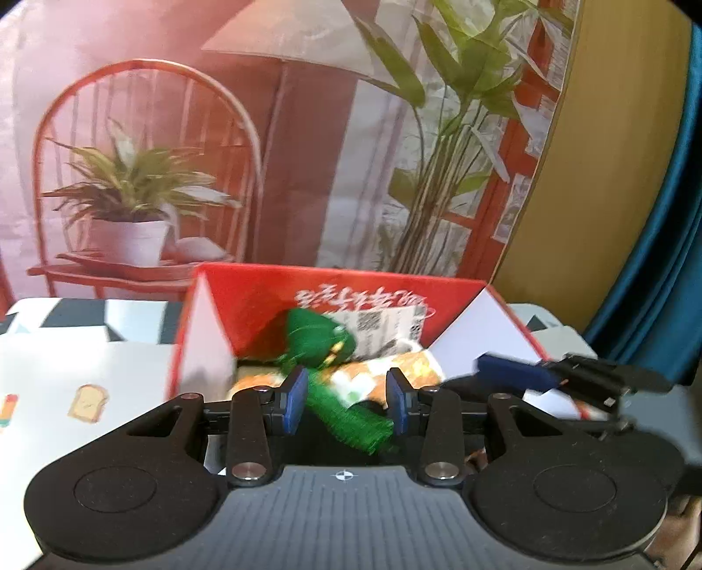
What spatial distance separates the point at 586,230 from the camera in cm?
54.0

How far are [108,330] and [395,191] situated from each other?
47.1 centimetres

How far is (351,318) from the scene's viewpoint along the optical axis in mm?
327

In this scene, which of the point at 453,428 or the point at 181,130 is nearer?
the point at 453,428

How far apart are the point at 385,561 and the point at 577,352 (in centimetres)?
62.3

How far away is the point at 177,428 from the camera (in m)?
0.07

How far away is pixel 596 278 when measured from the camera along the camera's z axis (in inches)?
22.41

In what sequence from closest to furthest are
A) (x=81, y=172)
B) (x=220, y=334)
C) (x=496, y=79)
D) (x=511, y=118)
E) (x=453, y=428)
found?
(x=453, y=428) < (x=220, y=334) < (x=81, y=172) < (x=496, y=79) < (x=511, y=118)

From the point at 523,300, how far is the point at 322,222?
0.48 meters

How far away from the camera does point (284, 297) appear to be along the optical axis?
11.71 inches

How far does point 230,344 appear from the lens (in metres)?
0.32

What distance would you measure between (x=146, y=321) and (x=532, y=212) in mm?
704

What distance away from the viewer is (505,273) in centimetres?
66.3

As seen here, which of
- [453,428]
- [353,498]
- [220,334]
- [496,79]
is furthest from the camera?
[496,79]

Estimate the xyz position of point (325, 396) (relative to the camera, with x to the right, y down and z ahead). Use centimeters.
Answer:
(-1.6, 7.7, 24.5)

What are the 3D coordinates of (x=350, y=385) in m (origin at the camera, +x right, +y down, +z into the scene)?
(0.004, 0.077, 0.276)

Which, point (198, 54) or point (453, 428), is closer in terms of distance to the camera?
point (453, 428)

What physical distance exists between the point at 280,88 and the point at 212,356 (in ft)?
1.17

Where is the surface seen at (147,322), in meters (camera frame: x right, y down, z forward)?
(-0.251, 0.034, 0.362)

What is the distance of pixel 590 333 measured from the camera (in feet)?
1.95

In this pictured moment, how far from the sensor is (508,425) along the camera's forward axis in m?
0.07

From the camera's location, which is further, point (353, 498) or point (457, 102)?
point (457, 102)

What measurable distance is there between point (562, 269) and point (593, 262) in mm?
78
